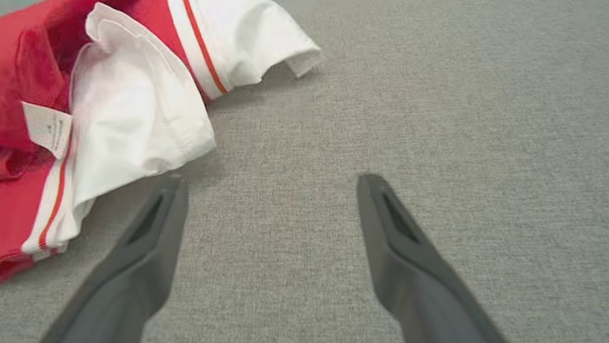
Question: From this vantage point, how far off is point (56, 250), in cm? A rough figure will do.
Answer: It's 21 cm away.

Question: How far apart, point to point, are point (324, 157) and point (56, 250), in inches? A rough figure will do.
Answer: Around 6 in.

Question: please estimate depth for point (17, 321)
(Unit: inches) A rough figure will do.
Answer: 8 in from the camera.

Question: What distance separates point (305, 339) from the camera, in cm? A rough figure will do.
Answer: 19 cm.

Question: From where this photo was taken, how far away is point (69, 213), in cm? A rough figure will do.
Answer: Looks like 20 cm.

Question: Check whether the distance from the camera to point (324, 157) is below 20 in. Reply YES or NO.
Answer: YES.

